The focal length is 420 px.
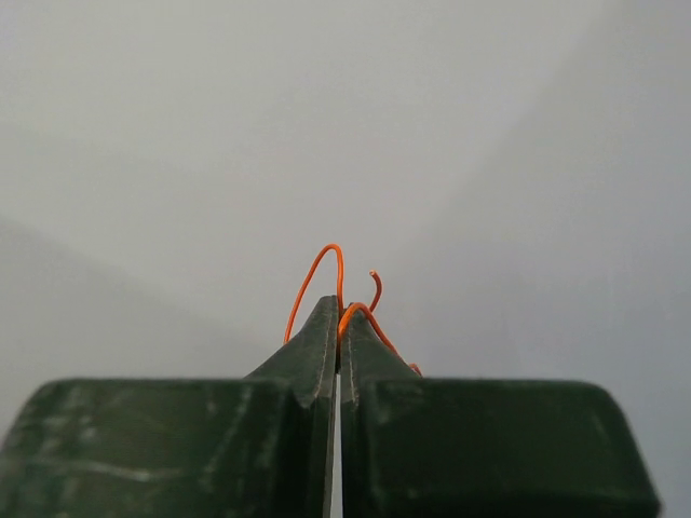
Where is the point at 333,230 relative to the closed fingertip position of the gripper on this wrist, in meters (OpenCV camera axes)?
(-0.011, -0.046, 0.273)

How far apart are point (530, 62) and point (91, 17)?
0.401m

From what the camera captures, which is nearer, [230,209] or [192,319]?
[230,209]

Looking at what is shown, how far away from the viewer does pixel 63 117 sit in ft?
1.391

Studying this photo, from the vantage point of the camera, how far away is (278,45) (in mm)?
377

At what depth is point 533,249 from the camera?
395 mm

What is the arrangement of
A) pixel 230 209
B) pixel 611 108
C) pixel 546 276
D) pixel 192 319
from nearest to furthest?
pixel 611 108, pixel 546 276, pixel 230 209, pixel 192 319

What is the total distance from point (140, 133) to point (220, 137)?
0.084 metres

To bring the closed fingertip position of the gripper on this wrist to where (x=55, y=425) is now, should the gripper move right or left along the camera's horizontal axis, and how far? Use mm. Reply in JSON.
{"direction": "left", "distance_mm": 20}

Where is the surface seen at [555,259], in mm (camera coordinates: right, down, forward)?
(196, 1, 396)

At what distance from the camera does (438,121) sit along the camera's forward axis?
377 mm

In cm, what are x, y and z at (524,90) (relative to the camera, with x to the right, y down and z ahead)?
(15.2, -14.4, 36.0)

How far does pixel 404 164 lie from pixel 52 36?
35.9 cm

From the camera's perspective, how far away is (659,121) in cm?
34.9

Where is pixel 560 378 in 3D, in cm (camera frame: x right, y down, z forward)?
(22.8, 12.8, 44.7)

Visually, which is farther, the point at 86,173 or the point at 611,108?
the point at 86,173

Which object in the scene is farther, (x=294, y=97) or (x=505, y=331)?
(x=505, y=331)

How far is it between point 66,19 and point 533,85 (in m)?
0.433

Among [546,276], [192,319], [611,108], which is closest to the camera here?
[611,108]

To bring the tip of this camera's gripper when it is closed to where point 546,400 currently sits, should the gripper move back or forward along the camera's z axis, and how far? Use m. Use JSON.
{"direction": "back", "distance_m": 0.116}

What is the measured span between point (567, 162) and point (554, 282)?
0.114 meters

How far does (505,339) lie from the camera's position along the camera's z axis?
17.20 inches

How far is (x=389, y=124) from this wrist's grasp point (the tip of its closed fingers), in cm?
27.6

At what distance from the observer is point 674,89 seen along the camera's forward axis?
34.3 cm

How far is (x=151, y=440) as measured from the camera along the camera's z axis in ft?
0.104

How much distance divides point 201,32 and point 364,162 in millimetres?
189

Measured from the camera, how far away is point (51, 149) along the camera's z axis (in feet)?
1.433
